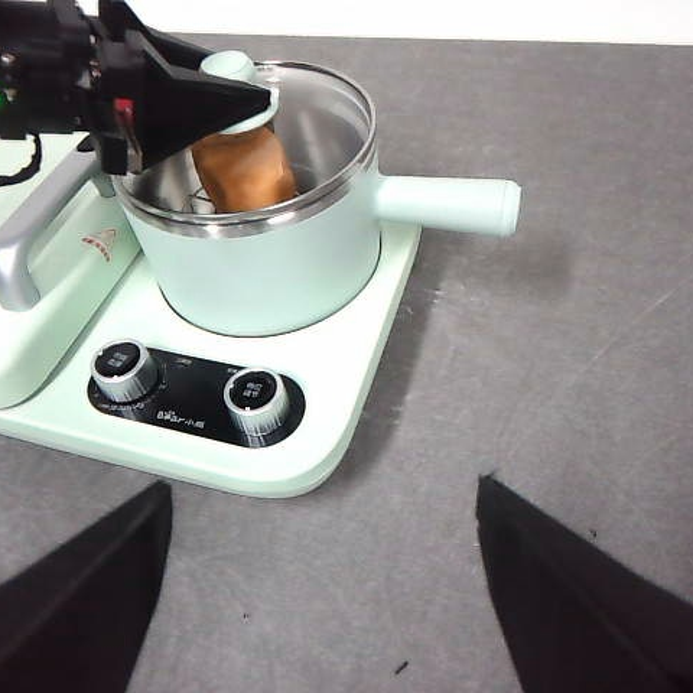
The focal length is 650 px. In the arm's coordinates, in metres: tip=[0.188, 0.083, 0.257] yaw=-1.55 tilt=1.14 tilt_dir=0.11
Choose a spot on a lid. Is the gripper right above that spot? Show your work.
Lid: at (309, 124)
Going straight down, the gripper lands: below the picture
Gap right in the picture ≈ -0.026 m
Gap up in the picture ≈ 0.326 m
Picture right, in the arm's axes = (cos(yaw), sin(yaw)) = (cos(-1.55), sin(-1.55)) = (0.021, -1.000)
Picture up, in the arm's axes = (-sin(yaw), cos(yaw)) = (1.000, 0.021)
Move = gap right × picture right + gap up × picture up = -0.026 × (0.021, -1.000) + 0.326 × (1.000, 0.021) = (0.325, 0.033) m
New position = tip + move = (0.188, 0.083) + (0.325, 0.033) = (0.513, 0.116) m
Distance to move = √(0.325² + 0.033²) = 0.327 m
Lined up (within 0.02 m)? 0.327 ≥ 0.02, so no
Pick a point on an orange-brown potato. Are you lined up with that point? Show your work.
Orange-brown potato: at (244, 168)
Going straight down, the gripper lands: below the picture
Gap right in the picture ≈ -0.061 m
Gap up in the picture ≈ 0.268 m
Picture right, in the arm's axes = (cos(yaw), sin(yaw)) = (cos(-1.55), sin(-1.55)) = (0.021, -1.000)
Picture up, in the arm's axes = (-sin(yaw), cos(yaw)) = (1.000, 0.021)
Move = gap right × picture right + gap up × picture up = -0.061 × (0.021, -1.000) + 0.268 × (1.000, 0.021) = (0.267, 0.067) m
New position = tip + move = (0.188, 0.083) + (0.267, 0.067) = (0.455, 0.150) m
Distance to move = √(0.267² + 0.067²) = 0.275 m
Lined up (within 0.02 m)? 0.275 ≥ 0.02, so no
